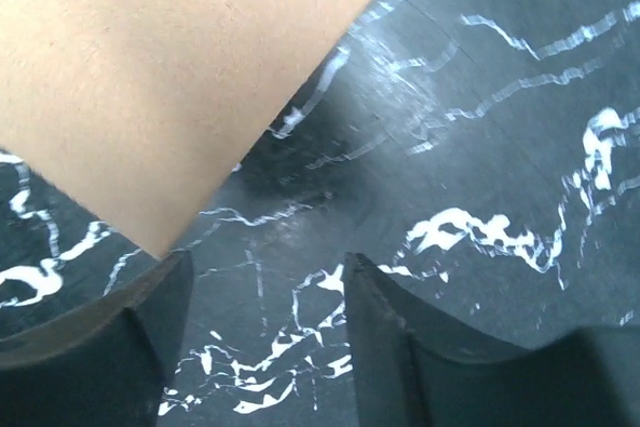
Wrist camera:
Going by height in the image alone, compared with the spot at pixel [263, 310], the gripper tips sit higher.
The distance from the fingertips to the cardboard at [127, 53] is 0.07 m.
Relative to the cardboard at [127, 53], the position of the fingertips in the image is lower.
